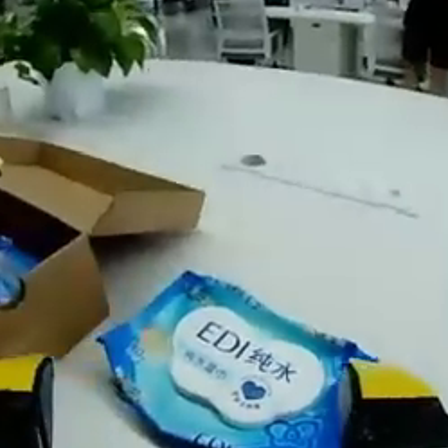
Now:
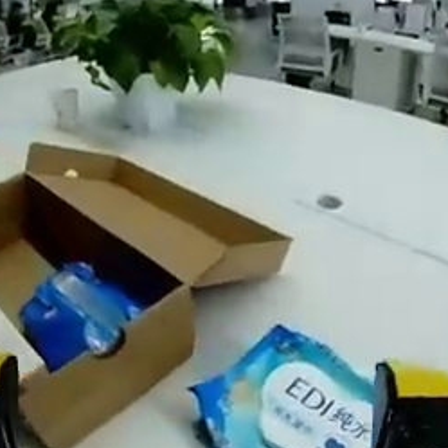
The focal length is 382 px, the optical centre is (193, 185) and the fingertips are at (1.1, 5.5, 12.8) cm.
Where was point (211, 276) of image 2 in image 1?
[109, 225]
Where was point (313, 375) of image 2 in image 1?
[227, 317]
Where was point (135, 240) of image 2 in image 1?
[51, 208]
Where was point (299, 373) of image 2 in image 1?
[211, 317]
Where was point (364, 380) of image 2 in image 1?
[282, 320]
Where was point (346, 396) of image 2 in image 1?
[263, 337]
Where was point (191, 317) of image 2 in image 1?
[96, 269]
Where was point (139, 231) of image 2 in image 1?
[52, 199]
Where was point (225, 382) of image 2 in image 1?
[132, 329]
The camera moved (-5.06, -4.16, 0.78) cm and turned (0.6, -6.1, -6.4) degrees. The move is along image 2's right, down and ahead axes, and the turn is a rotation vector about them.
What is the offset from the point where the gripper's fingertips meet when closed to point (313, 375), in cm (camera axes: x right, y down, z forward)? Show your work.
In image 1: (227, 317)
Lens distortion: too large to triangulate
Depth by eye ≈ 25.6 cm
Right of the camera ≈ 9.2 cm
Down from the camera ≈ 14.5 cm
From the fingertips = (right, down, depth) - fingertips = (9.2, 14.5, 25.6) - (1.1, 5.5, 12.8) = (8.1, 9.0, 12.8) cm
Between the fingers? no
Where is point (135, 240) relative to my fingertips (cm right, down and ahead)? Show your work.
In image 1: (51, 208)
Lens distortion: too large to triangulate
Depth by eye ≈ 33.5 cm
Right of the camera = (x - centre x) × depth / focal length = (135 - 193) × 33.5 / 382 = -5.1 cm
Down from the camera = (y - centre y) × depth / focal length = (240 - 185) × 33.5 / 382 = 4.8 cm
From the fingertips = (right, down, depth) - fingertips = (-5.1, 4.8, 33.5) - (1.1, 5.5, 12.8) = (-6.2, -0.7, 20.7) cm
Between the fingers? no
